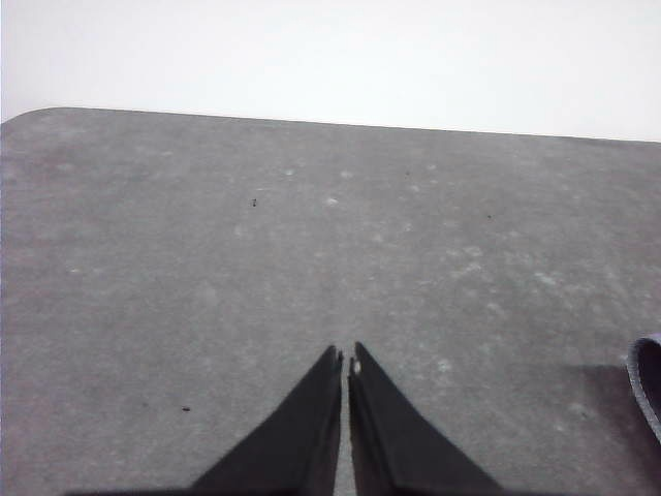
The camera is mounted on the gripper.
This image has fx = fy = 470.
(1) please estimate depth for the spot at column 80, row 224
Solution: 407mm.
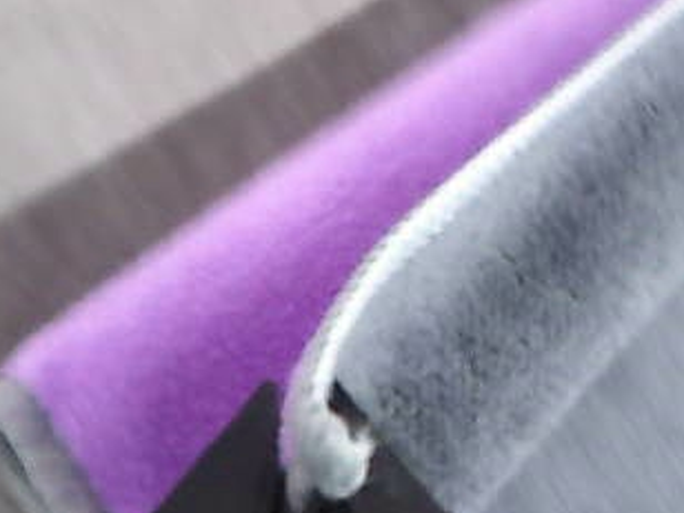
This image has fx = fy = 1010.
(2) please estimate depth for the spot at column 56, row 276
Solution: 166mm.
